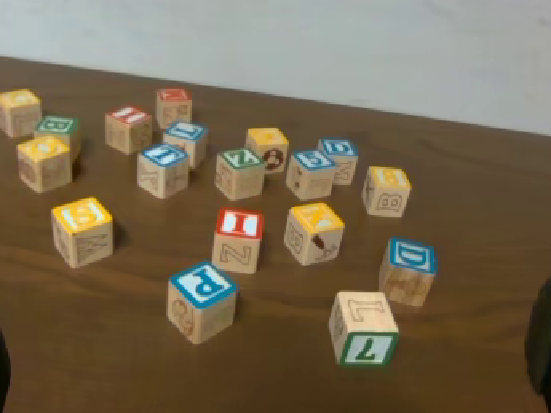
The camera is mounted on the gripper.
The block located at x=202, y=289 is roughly 4.1cm across.
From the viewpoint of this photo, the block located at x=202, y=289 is 29.4cm away.
